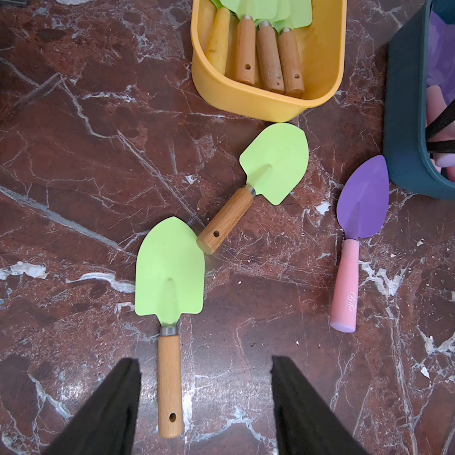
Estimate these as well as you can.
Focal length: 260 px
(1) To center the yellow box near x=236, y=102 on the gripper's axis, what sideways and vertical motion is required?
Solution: 34 mm to the right, then 76 mm up
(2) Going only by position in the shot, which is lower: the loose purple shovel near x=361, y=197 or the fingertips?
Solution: the fingertips
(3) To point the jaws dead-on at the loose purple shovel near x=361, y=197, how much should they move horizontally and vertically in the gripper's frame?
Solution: 203 mm to the right, then 30 mm down
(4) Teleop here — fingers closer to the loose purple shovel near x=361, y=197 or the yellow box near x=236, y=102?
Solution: yellow box
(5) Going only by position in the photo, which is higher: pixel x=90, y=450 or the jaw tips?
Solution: the jaw tips
